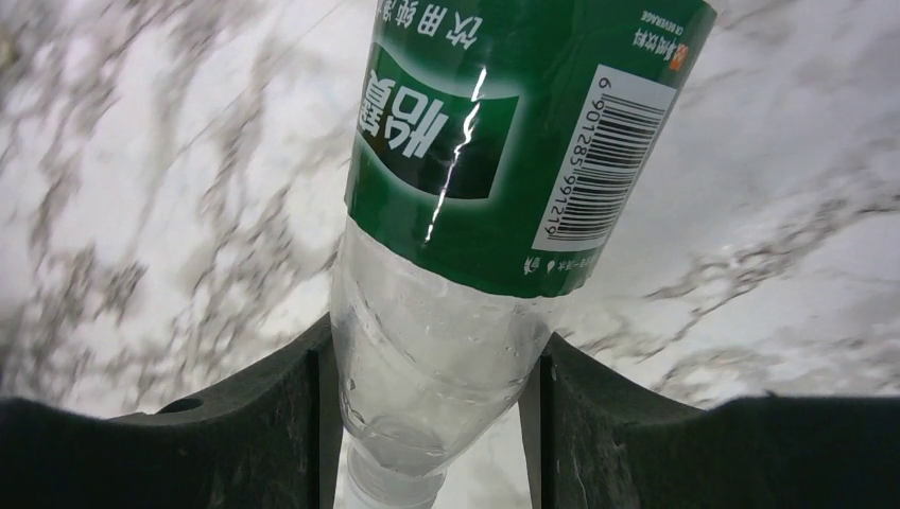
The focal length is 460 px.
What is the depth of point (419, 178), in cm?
7.7
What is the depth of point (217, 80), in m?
0.273
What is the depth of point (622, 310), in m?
0.221
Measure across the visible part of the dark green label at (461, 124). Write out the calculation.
Actual span ~ 5.2 cm
Opposite edges: (360, 108), (648, 155)
Span in pixels = sqrt((648 - 360)**2 + (155 - 108)**2) = 292 px
